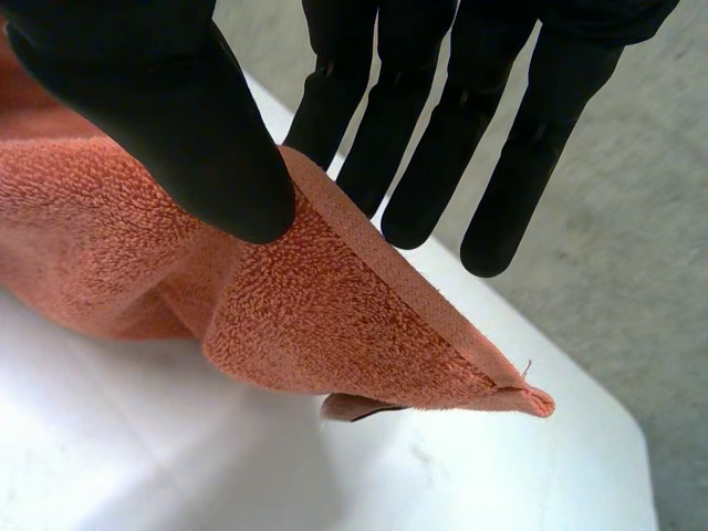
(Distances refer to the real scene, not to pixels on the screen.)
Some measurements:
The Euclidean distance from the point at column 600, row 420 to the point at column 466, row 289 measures 23.4cm.
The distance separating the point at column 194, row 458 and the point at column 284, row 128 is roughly 57.8cm.
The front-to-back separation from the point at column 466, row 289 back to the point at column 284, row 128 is 9.8cm.
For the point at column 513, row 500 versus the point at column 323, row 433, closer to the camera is the point at column 323, row 433.
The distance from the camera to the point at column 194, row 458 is 24.6cm.
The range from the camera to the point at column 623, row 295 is 59.0cm.
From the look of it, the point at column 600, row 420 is 54.8cm from the camera.
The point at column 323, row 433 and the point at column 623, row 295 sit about 48.9cm from each other.
